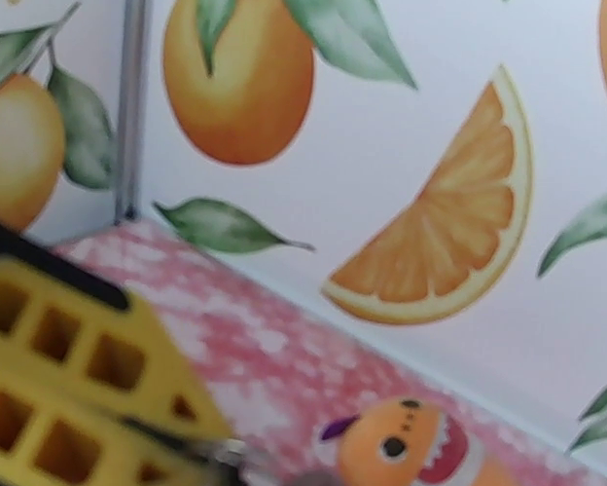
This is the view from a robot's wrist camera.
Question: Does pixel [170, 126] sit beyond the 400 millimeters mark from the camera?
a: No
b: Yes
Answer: b

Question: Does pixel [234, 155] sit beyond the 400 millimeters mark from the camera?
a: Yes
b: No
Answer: a

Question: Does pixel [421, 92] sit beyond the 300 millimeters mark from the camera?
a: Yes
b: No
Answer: a

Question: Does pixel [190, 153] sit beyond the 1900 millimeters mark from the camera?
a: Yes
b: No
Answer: b

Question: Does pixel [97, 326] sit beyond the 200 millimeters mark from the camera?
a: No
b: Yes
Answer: a

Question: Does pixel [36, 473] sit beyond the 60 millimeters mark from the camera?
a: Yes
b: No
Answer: a

